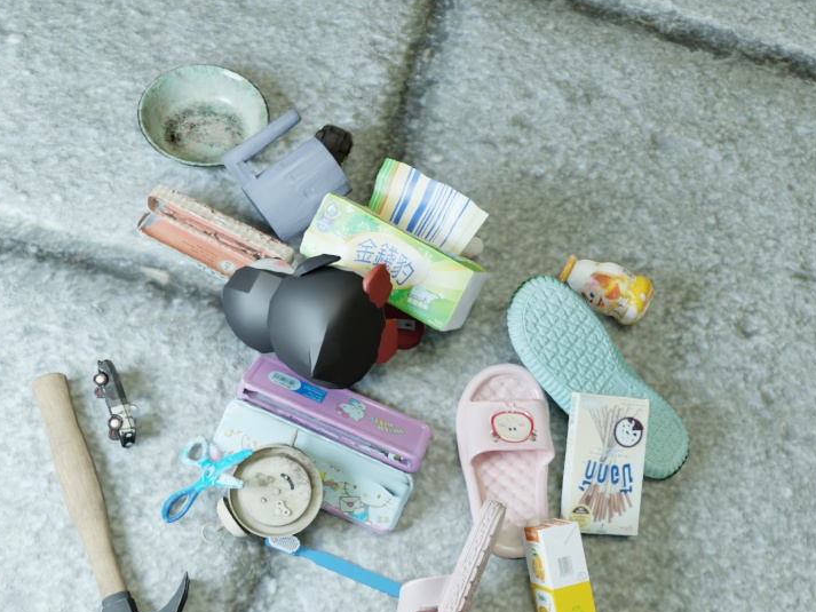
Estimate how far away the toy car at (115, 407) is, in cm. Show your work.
Edges: (101, 360), (130, 447)
True size across the line of sight ≈ 9.6 cm
Apparent size = sqrt((130 - 101)^2 + (447 - 360)^2) = 92 px
Focal length ≈ 1050 px
Depth = focal length * true size / apparent size = 1050 * 9.6 / 92 = 109.6 cm
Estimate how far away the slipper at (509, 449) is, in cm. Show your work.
Edges: (495, 364), (518, 557)
True size across the line of sight ≈ 21.1 cm
Apparent size = sqrt((518 - 495)^2 + (557 - 364)^2) = 194 px
Depth = focal length * true size / apparent size = 1050 * 21.1 / 194 = 114.2 cm
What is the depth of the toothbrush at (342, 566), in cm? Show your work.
Edges: (267, 537), (400, 591)
True size across the line of sight ≈ 14.7 cm
Apparent size = sqrt((400 - 267)^2 + (591 - 537)^2) = 144 px
Depth = focal length * true size / apparent size = 1050 * 14.7 / 144 = 107.2 cm
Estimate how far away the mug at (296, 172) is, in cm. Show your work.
Edges: (253, 206), (348, 132)
True size across the line of sight ≈ 13.9 cm
Apparent size = sqrt((348 - 253)^2 + (206 - 132)^2) = 120 px
Depth = focal length * true size / apparent size = 1050 * 13.9 / 120 = 121.6 cm
